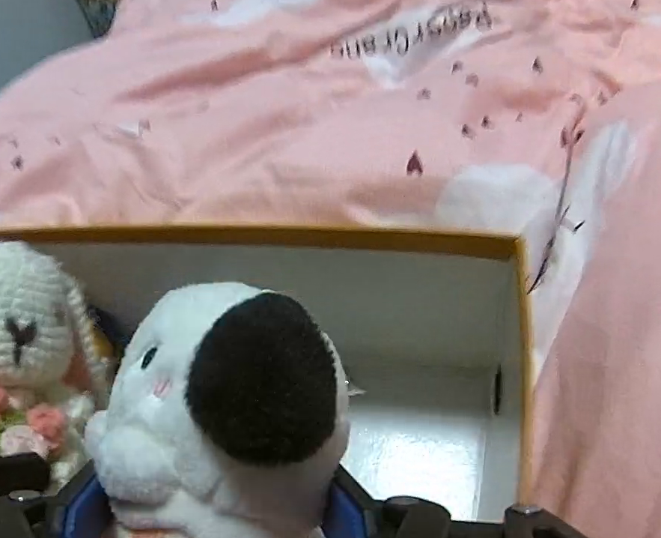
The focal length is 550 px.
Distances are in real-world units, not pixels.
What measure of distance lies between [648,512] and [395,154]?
0.826 feet

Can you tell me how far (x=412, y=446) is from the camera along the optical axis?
0.916 feet

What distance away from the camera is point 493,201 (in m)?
0.326

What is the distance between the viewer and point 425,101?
386mm

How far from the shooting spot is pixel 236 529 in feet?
0.334

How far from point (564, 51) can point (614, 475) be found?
0.430 m

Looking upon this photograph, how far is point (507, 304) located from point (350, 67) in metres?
0.365

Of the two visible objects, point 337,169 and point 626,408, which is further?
point 337,169

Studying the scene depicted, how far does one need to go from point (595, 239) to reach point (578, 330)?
61mm

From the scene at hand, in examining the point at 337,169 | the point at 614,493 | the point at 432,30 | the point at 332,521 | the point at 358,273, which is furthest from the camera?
the point at 432,30

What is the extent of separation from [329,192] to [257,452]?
262 mm

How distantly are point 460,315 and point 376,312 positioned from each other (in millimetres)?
42

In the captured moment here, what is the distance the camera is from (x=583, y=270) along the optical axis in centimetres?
27.5

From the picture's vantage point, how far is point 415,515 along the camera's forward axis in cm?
9.0

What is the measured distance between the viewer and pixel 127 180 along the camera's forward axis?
402 mm

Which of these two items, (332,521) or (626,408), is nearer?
(332,521)

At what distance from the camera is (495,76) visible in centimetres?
41.6

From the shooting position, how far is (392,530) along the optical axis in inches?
3.71

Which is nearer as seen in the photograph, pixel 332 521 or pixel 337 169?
pixel 332 521

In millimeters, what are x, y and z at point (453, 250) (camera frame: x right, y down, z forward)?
(53, -8, 234)

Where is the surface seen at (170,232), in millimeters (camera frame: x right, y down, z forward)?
(-74, -18, 252)

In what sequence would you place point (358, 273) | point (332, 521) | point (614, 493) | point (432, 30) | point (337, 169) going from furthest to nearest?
point (432, 30)
point (337, 169)
point (358, 273)
point (614, 493)
point (332, 521)

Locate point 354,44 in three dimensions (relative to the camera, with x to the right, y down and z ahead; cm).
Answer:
(3.4, -23.5, 55.3)
